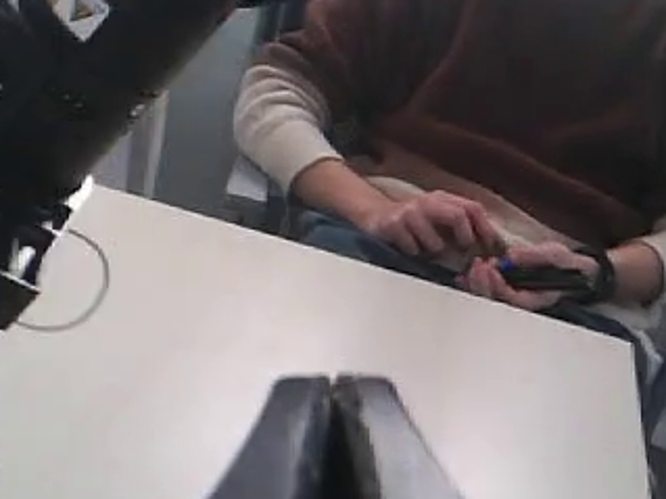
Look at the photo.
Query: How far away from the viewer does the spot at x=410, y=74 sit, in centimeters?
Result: ~130.5 centimeters.
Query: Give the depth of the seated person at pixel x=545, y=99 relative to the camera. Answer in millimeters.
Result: ~1243 millimeters.
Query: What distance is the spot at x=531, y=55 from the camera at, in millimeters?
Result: ~1234 millimeters.
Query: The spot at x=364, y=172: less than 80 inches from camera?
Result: Yes.
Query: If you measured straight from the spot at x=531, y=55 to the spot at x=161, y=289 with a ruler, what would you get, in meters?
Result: ~0.604 meters.
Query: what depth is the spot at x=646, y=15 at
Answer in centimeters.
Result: ~122.4 centimeters.
